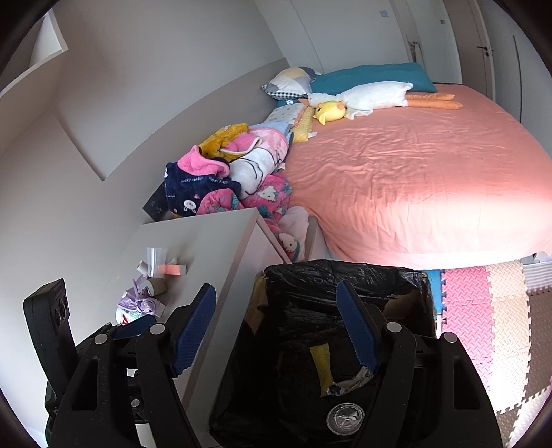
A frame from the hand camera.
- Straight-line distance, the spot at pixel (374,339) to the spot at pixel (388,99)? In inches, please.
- 58.1 in
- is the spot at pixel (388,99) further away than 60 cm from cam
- Yes
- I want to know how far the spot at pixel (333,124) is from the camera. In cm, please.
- 115.7 cm
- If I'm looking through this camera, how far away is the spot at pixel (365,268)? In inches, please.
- 13.3 in
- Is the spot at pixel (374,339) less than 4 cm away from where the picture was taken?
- No
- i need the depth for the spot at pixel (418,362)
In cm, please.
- 6.2 cm
